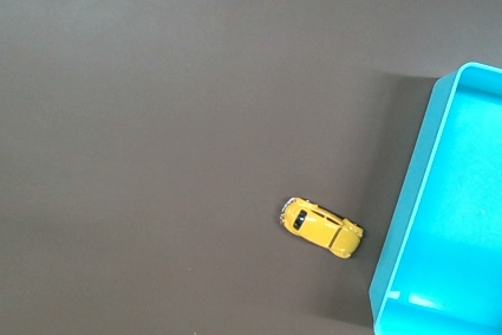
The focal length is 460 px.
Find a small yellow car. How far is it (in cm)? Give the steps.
Pixel: (305, 219)
Edges: (282, 208), (359, 245)
Apparent size = √((359 − 282)² + (245 − 208)²) = 85 px
True size ≈ 11.0 cm
Distance = focal length × true size / apparent size = 460 × 11.0 / 85 = 59.5 cm
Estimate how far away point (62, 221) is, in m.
0.62
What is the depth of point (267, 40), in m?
0.56
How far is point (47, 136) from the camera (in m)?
0.60
